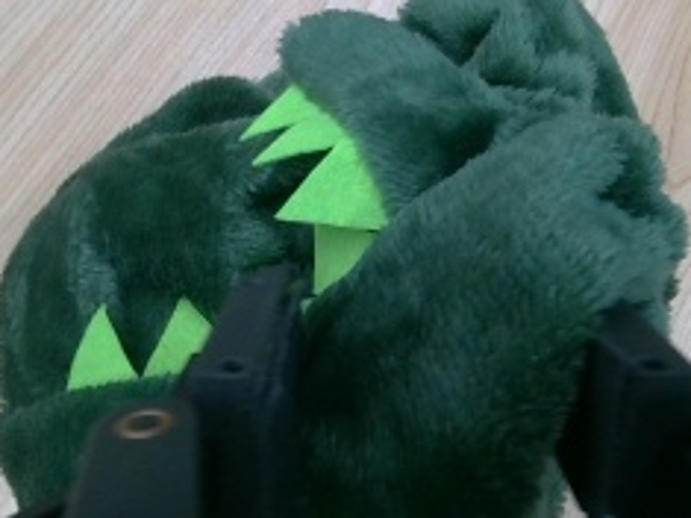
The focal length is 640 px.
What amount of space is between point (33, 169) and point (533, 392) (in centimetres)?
17.8

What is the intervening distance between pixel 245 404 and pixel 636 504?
4.8 centimetres

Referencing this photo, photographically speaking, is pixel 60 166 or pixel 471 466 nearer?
pixel 471 466

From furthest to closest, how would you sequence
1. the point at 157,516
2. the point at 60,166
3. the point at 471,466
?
the point at 60,166 > the point at 471,466 > the point at 157,516

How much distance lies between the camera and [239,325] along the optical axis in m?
0.085

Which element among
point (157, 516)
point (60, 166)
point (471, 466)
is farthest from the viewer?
point (60, 166)

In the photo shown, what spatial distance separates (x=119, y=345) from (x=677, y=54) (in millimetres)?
202

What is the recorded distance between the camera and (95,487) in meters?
0.060

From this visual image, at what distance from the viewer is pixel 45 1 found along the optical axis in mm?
212

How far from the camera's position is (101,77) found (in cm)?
20.8

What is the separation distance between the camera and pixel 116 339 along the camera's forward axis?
12.0 cm

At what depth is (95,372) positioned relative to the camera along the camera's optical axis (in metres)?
0.119

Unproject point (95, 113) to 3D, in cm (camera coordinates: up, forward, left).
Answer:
(4.6, 20.6, 8.0)

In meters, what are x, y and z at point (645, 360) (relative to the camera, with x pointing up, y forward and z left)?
(-0.012, 0.074, -0.035)

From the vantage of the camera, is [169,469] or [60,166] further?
[60,166]

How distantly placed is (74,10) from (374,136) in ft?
0.505

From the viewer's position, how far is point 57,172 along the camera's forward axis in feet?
0.663

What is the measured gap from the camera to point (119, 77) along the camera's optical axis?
20.8 cm

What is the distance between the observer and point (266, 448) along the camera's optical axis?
0.074m

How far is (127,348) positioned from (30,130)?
0.380 feet

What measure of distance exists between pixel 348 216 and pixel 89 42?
148mm

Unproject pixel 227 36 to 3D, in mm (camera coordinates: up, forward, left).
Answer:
(73, 212, 38)
